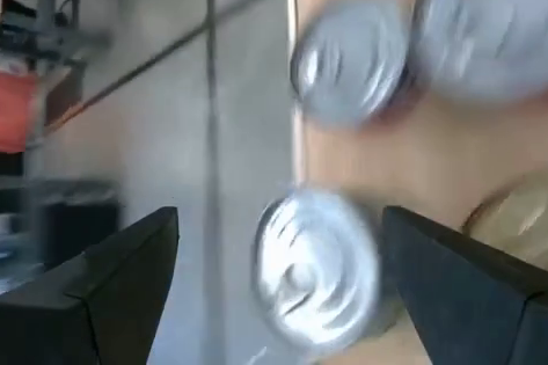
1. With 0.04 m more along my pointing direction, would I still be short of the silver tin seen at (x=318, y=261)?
yes
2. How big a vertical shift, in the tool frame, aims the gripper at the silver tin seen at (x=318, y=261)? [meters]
down: 0.058 m
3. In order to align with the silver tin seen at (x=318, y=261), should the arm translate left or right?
right
